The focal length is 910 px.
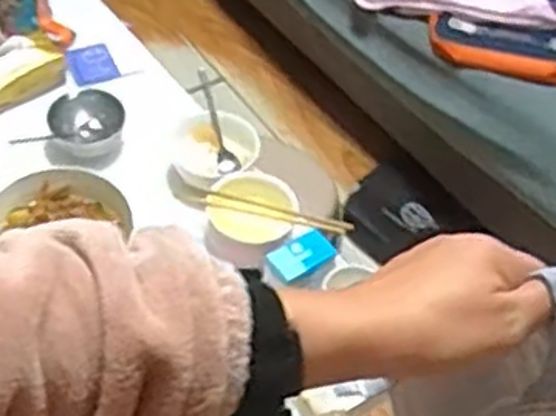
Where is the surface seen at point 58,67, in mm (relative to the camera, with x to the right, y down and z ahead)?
(-349, -223, 1408)

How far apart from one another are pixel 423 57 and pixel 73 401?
4.635 ft

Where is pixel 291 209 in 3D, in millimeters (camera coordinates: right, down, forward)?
(18, 1, 1256)

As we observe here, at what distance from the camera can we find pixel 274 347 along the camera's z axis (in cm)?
39.1

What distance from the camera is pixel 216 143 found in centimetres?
134.9

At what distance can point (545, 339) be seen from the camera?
0.465 meters

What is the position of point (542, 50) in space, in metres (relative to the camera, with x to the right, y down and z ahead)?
(0.450, -0.271, 1.584)

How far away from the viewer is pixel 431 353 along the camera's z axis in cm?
42.7

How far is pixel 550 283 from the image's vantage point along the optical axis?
458 mm

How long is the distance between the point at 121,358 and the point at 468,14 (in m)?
1.372

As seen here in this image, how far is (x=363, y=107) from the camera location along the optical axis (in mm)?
1973

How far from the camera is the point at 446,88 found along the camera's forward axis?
1.710 m

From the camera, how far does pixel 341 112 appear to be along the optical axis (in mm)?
2056

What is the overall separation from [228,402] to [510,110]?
1.357 meters

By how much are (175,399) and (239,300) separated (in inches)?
2.09

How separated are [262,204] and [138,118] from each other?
9.97 inches

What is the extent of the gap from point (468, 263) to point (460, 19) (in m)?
1.214

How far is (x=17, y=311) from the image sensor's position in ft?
1.065
